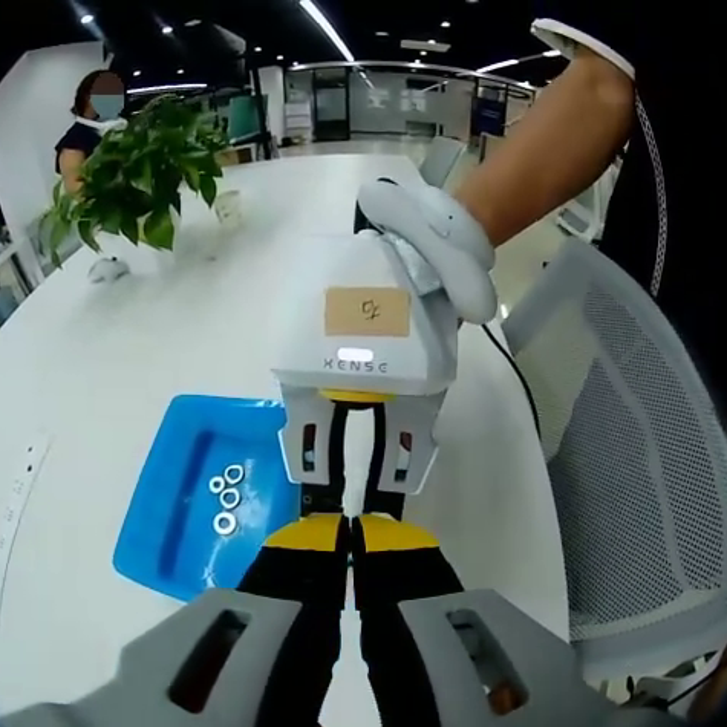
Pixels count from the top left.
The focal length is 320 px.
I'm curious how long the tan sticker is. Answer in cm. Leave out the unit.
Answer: 2.6
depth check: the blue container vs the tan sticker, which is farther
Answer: blue container
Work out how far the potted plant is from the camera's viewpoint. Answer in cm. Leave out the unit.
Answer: 34.3
